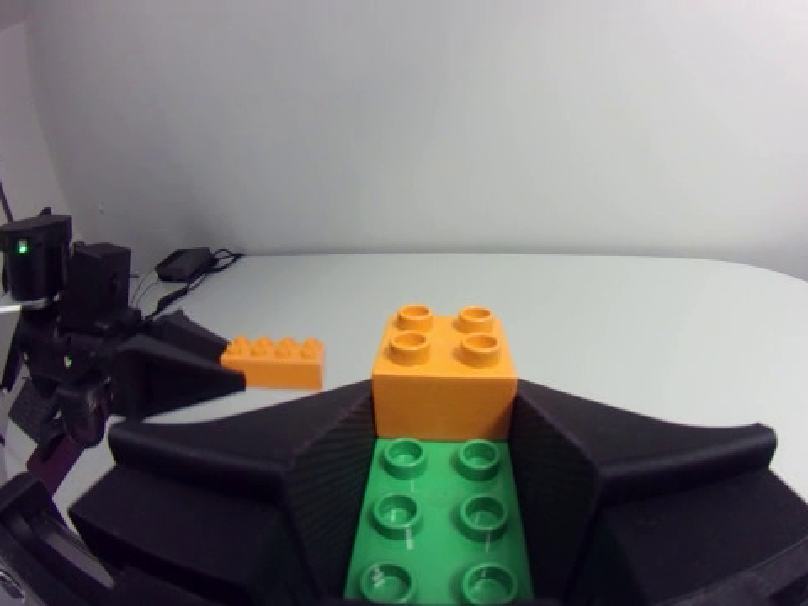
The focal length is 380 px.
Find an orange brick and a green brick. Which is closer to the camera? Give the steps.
Orange brick: pixel (446, 381), depth ≈ 8.5 cm
Green brick: pixel (438, 554), depth ≈ 6.3 cm
Depths: 6.3 < 8.5
Answer: green brick
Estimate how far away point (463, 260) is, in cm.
71.3
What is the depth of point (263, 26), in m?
0.583
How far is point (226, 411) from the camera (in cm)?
48.3
